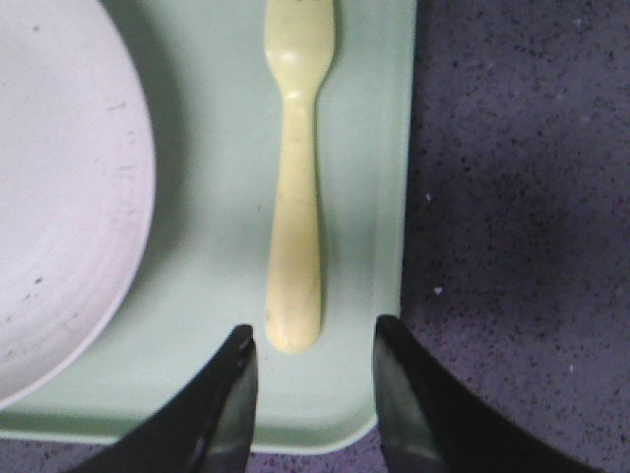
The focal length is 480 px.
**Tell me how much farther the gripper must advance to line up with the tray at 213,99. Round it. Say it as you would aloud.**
ten centimetres

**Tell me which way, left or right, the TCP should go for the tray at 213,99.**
left

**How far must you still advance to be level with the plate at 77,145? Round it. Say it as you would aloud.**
nine centimetres

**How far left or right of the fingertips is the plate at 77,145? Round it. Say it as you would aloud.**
left: ten centimetres

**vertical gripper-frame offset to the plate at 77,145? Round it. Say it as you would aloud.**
up: three centimetres

